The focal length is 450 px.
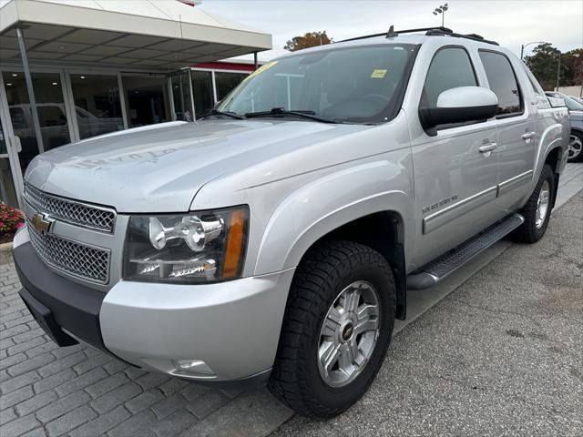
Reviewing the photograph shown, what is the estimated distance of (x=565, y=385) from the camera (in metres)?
2.46

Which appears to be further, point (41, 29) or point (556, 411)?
point (41, 29)

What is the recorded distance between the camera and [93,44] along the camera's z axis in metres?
7.23

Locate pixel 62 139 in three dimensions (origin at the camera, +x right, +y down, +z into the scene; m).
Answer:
(-4.67, -1.60, 9.16)

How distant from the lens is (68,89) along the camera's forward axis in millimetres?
9000

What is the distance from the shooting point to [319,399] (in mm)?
2088

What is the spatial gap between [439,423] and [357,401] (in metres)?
0.41

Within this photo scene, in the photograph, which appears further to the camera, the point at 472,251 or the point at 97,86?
the point at 97,86

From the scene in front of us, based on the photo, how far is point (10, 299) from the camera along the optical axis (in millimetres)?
3957

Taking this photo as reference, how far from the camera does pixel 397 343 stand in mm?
2949

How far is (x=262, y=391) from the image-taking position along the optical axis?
254cm

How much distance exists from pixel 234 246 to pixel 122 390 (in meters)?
1.48

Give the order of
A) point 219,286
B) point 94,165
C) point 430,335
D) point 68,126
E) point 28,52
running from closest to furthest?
point 219,286 → point 94,165 → point 430,335 → point 28,52 → point 68,126

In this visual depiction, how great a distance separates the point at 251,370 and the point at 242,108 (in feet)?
6.76

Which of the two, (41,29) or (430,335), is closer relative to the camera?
(430,335)

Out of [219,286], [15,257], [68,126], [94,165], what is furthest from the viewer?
[68,126]

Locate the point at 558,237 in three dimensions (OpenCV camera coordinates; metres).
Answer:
(3.07, 0.21, 5.16)

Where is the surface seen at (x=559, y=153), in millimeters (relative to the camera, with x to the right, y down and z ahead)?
(2920, -709, 4898)

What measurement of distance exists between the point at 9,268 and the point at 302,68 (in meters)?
3.79

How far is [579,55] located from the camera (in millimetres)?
68125

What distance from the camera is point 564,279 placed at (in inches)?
156

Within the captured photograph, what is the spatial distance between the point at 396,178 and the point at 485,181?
4.03ft

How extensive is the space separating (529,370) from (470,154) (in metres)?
1.38
